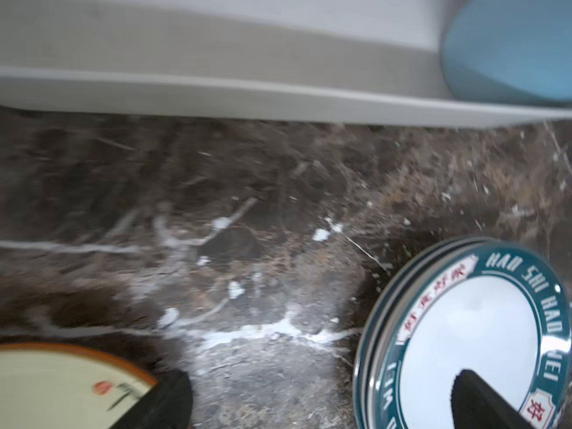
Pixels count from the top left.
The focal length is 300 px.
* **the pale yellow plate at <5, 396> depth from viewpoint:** 5.8 in.
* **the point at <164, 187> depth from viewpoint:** 6.8 in.
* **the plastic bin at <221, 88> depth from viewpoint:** 4.0 in.
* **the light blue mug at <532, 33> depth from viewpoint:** 5.3 in.
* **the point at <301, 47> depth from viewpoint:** 7.1 in.
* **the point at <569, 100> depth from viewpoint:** 5.7 in.
